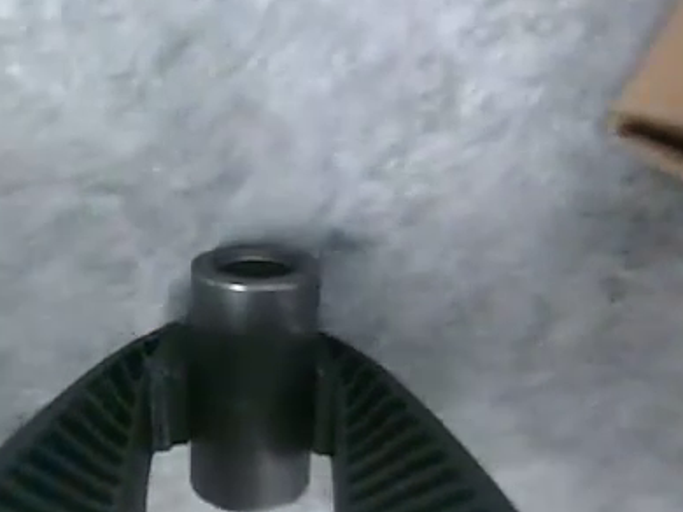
- What's the distance between the spot at pixel <291, 216> and the spot at pixel <181, 130> (centimeters)? A rough figure will do. Number only.
= 2
- What's the as-the-crow-flies distance from the spot at pixel <163, 60> to the spot at pixel <153, 216> (centimeters)? A rough figure will do. Number only.
= 2
- Give the 3D distance separating the spot at pixel <190, 113> and the spot at pixel <615, 71>. Use centimeters. A rough figure will do. Number only.
= 6
- How far does the spot at pixel <83, 132> lie from the point of view of this shot (centimeters)? A rough figure will do. Number only.
= 11
- Where along the depth axis is the spot at pixel <163, 60>, counting from the camera (centimeters)? A rough figure will do. Number only.
= 11
